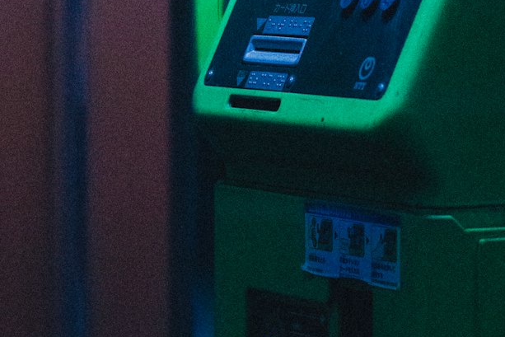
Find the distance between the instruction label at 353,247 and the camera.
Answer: Depth: 1.181 m.
